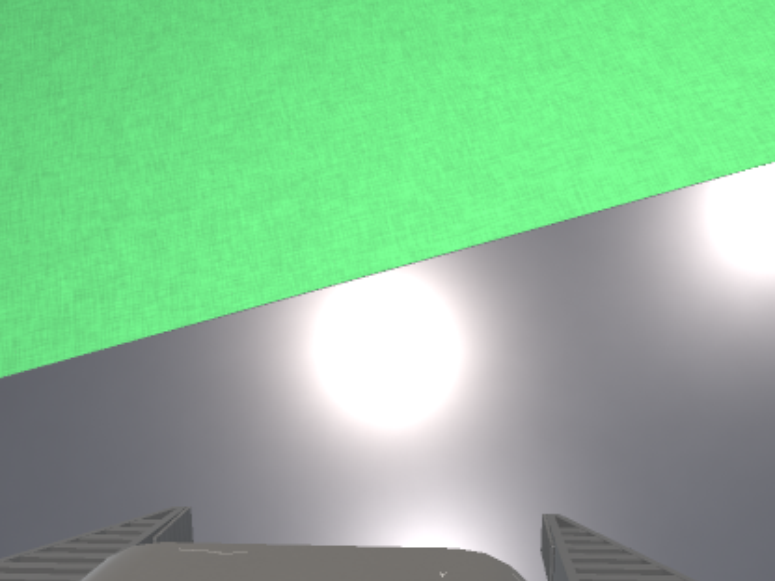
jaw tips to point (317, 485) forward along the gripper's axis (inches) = 6.2
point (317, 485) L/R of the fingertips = left
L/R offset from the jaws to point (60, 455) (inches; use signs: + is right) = -8.5
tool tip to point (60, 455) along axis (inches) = 6.7
